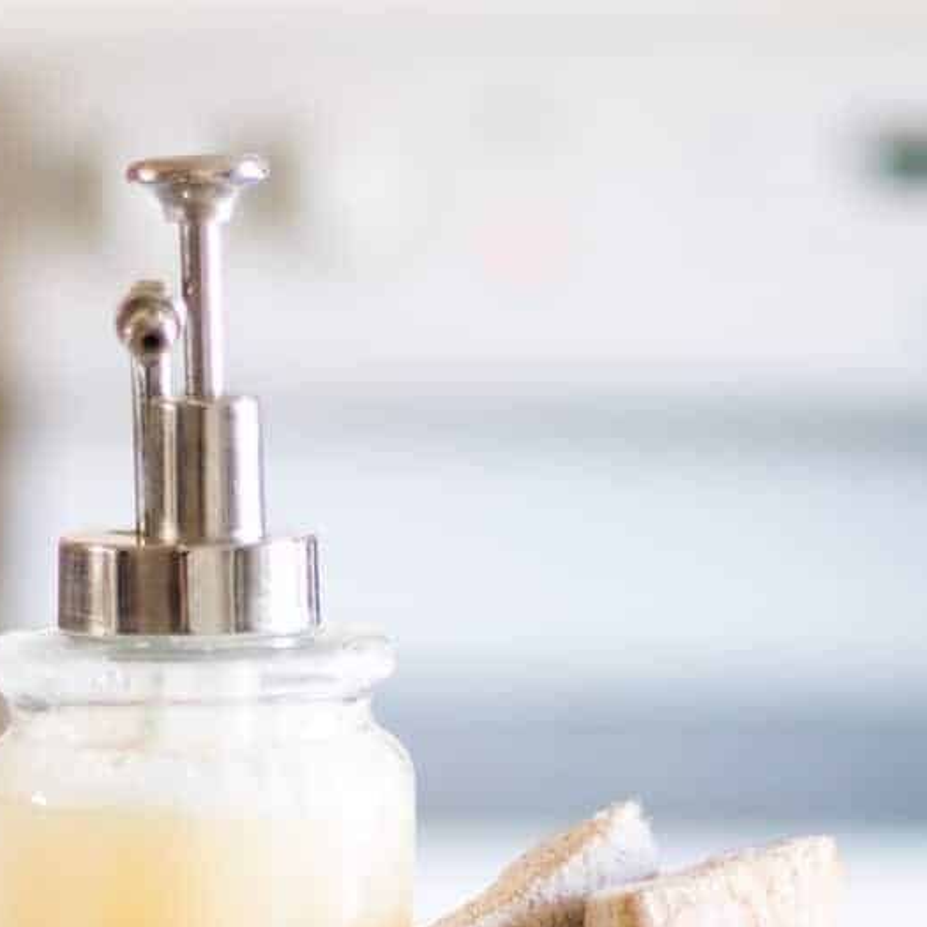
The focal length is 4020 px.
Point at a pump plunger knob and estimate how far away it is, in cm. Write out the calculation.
Pixel: (200, 246)
Endpoints: (196, 154), (205, 398)
Size in pixels = √((205 − 196)² + (398 − 154)²) = 244 px
Physical size ≈ 3.7 cm
Distance = focal length × physical size ÷ size in pixels = 4020 × 3.7 ÷ 244 = 61.0 cm
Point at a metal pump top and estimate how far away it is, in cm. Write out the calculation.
Pixel: (191, 454)
Endpoints: (188, 634), (191, 158)
Size in pixels = √((191 − 188)² + (634 − 158)²) = 476 px
Physical size ≈ 7.2 cm
Distance = focal length × physical size ÷ size in pixels = 4020 × 7.2 ÷ 476 = 60.8 cm
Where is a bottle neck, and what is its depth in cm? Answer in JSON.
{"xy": [184, 673], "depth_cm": 60.8}
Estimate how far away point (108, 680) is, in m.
0.61
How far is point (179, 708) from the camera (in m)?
0.61
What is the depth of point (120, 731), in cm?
61.0
